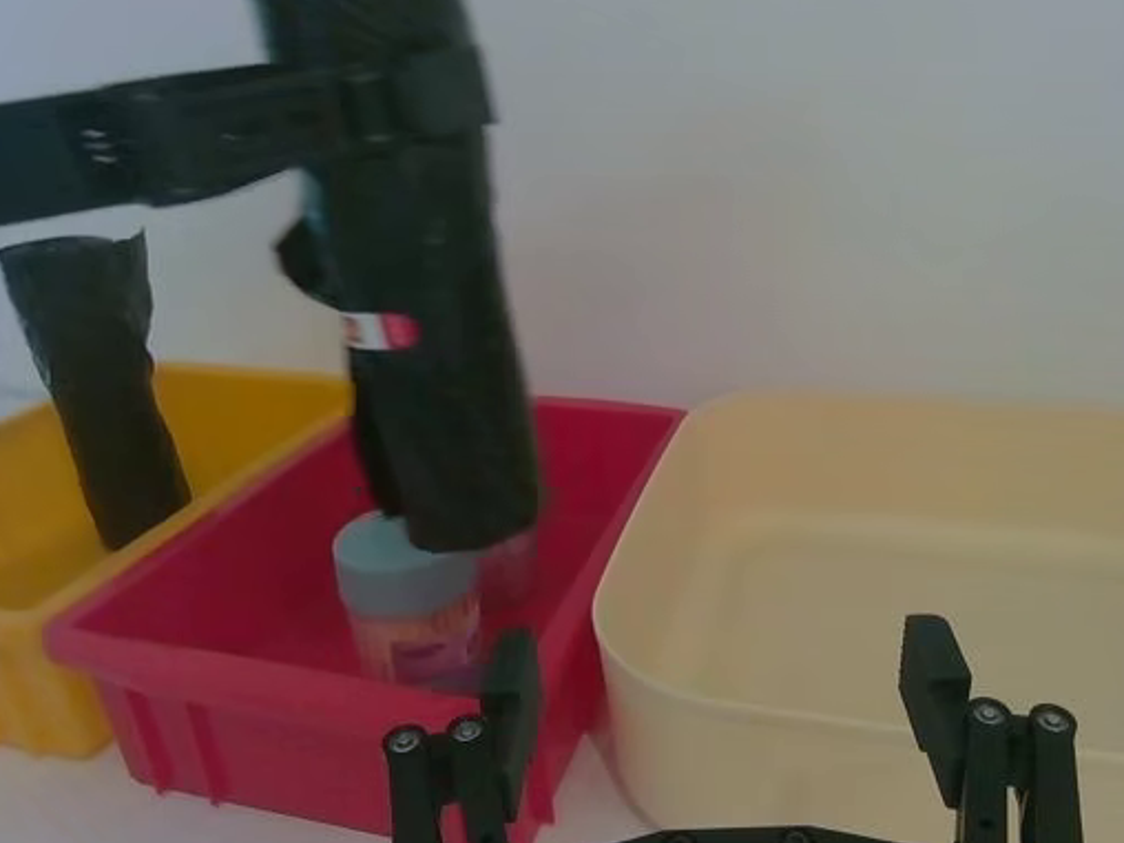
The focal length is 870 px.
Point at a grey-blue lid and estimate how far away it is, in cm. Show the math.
Pixel: (386, 578)
Edge pixels: (335, 564), (476, 564)
Apparent size = 476 − 335 = 141 px
Physical size ≈ 5.1 cm
Depth = focal length × physical size / apparent size = 870 × 5.1 / 141 = 31.5 cm
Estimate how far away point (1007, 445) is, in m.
0.459
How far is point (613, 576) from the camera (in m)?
0.314
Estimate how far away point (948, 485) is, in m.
0.468
